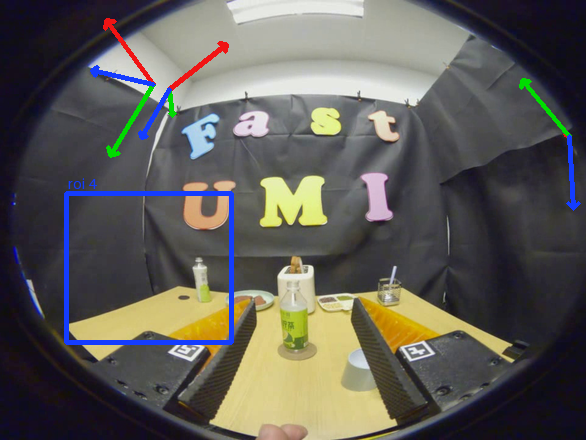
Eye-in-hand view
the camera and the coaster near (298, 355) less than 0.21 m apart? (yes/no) No.
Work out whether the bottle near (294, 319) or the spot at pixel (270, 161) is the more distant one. The spot at pixel (270, 161) is farther.
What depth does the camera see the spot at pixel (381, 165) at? 0.983 m, roughly.
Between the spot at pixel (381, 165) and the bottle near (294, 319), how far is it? Roughly 0.986 m in a straight line.
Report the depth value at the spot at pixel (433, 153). Looks like 0.943 m.
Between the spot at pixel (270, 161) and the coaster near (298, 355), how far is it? Best guess: 0.997 m.
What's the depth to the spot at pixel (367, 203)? The depth is 0.962 m.
